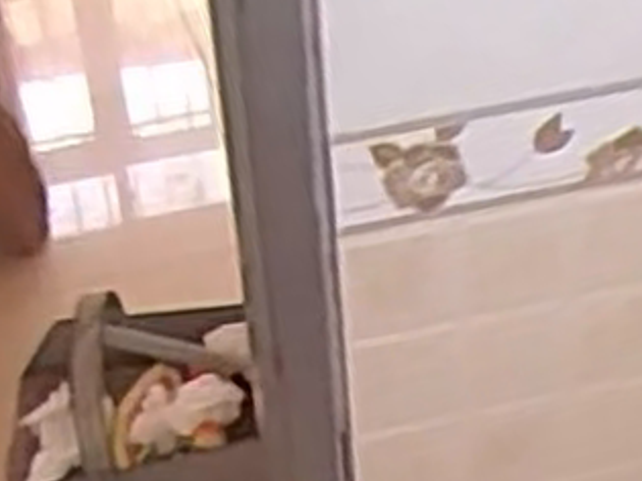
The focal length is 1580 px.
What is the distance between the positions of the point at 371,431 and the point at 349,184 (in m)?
0.187

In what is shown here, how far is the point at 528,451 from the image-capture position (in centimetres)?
107.4

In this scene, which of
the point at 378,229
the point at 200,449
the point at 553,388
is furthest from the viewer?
the point at 200,449

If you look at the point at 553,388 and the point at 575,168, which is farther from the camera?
the point at 553,388

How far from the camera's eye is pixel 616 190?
968 millimetres

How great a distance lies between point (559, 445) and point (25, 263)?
5.726ft

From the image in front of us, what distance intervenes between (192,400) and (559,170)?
2.542 feet

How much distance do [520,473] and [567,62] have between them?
0.302m

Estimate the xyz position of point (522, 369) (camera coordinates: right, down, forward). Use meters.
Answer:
(0.132, 0.084, 1.037)

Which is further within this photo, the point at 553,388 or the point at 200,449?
the point at 200,449

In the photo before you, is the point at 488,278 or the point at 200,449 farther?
the point at 200,449

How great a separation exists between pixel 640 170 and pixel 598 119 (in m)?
0.049

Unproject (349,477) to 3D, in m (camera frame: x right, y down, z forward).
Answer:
(0.019, 0.158, 1.063)

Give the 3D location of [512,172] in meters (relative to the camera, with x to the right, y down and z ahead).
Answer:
(0.114, -0.041, 0.944)

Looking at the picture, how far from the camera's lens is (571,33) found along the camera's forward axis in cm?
114.1

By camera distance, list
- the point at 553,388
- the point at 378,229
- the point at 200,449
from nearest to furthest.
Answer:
the point at 378,229
the point at 553,388
the point at 200,449

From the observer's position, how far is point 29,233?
260.6 cm

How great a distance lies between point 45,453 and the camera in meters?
1.695

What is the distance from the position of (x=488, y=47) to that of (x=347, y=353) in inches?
10.79

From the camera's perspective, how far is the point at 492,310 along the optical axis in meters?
1.007

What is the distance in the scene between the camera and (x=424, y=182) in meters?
0.935

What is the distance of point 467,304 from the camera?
39.39 inches

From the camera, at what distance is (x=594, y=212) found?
3.198 feet
